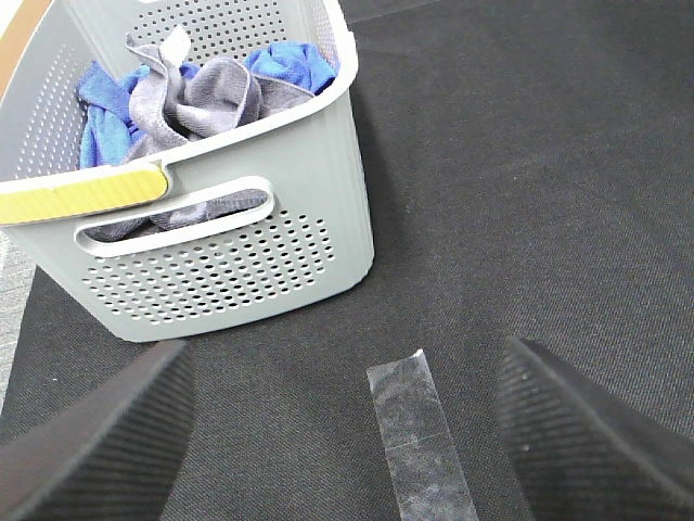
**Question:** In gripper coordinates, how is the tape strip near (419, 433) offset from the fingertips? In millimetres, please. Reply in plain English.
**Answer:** Travel 52 mm right, 176 mm down and 185 mm forward.

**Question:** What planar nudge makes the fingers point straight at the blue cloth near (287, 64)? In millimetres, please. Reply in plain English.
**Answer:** That's 48 mm left and 44 mm up.

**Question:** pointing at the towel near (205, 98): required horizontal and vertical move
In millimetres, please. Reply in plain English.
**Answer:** Correction is 121 mm left and 17 mm up.

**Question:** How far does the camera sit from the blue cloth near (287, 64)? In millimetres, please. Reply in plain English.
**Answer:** Maybe 512 mm.

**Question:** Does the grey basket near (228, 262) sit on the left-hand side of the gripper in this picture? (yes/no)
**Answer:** yes

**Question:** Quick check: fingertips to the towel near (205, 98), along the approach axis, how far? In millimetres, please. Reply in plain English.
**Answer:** 399 mm from the fingertips.

